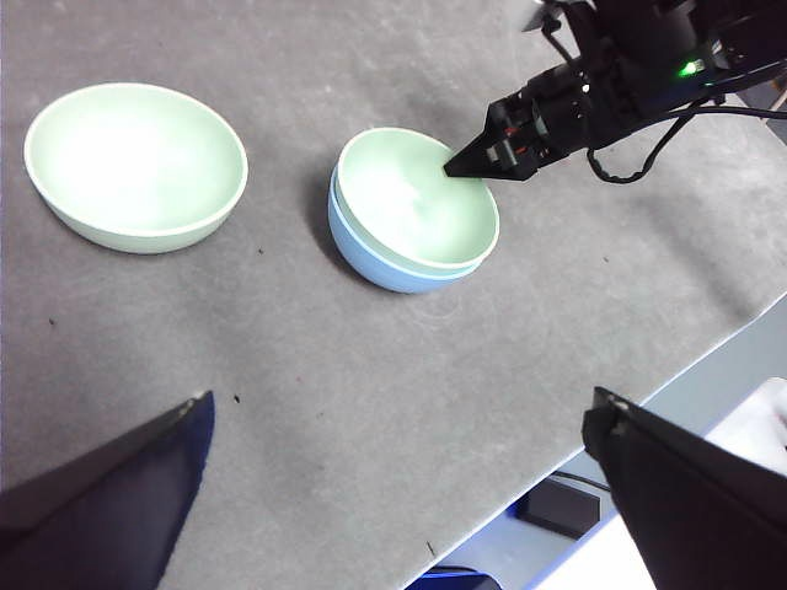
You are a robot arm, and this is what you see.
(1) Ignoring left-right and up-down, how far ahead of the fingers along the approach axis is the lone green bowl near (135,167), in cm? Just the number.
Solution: 31.6
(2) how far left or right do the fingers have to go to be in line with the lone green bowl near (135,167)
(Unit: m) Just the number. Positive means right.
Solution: -0.201
